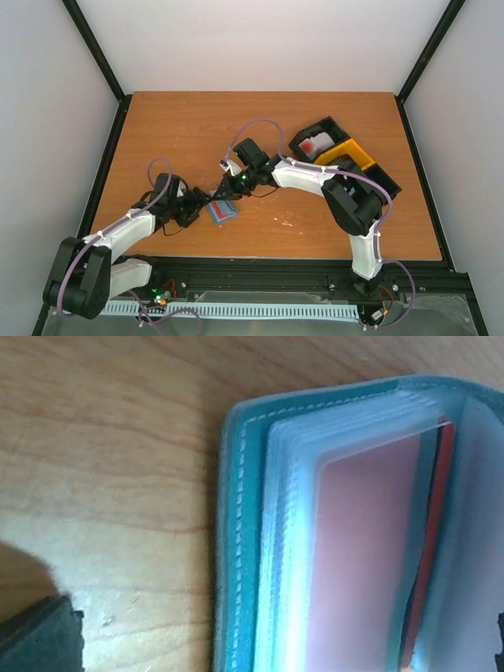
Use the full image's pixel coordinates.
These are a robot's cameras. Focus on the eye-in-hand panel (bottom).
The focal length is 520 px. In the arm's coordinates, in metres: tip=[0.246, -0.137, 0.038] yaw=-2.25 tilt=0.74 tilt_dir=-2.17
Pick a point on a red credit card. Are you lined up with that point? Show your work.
Red credit card: pixel (431, 546)
Spot straight below the gripper: (214, 572)
Error right in the image ≈ 0.064 m
Error up in the image ≈ -0.016 m (as if seen from straight overhead; perspective puts the point's pixel above the landing spot)
Image right, in the arm's axes = (cos(yaw), sin(yaw)) = (cos(-2.25), sin(-2.25)) = (-0.628, -0.778)
Image up, in the arm's axes = (-sin(yaw), cos(yaw)) = (0.778, -0.628)
Move = error right × image right + error up × image up = 0.064 × (-0.628, -0.778) + (-0.016) × (0.778, -0.628) = (-0.053, -0.040) m
Goal = tip + move = (0.246, -0.137) + (-0.053, -0.040) = (0.193, -0.177) m
Length of the move = √((-0.053)² + (-0.040)²) = 0.066 m
Lined up (within 0.02 m)? 0.066 ≥ 0.02, so no
